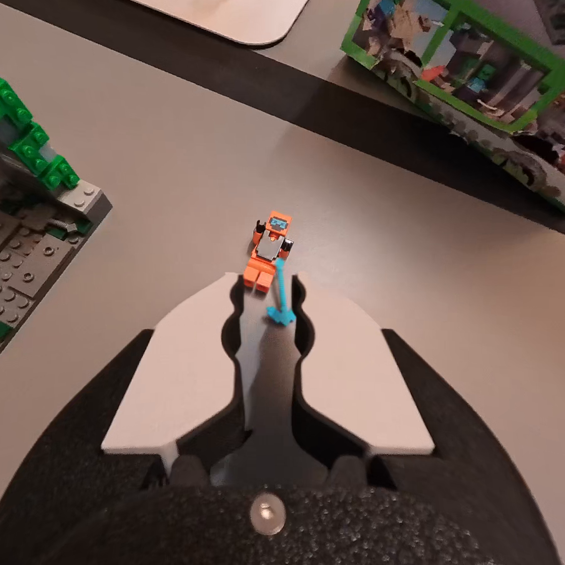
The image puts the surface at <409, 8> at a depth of 20 cm.
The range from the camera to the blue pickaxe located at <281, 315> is 16 cm.
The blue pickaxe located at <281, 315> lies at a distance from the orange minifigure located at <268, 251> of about 3 cm.
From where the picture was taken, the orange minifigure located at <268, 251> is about 17 cm away.
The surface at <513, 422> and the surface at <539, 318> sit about 6 cm from each other.
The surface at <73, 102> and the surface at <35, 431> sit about 20 cm from each other.
